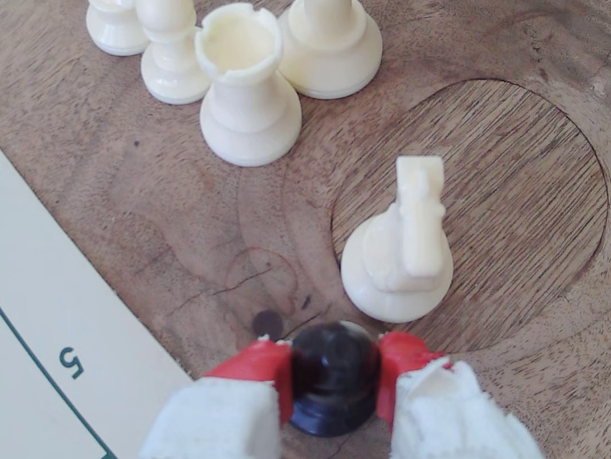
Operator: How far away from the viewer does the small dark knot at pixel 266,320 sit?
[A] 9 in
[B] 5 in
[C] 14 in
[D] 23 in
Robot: B
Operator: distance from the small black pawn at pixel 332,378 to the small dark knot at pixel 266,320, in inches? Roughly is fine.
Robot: 1 in
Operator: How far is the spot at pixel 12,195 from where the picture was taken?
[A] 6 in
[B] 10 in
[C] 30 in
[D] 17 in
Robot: A
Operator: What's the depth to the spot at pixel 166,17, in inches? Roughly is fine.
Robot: 5 in
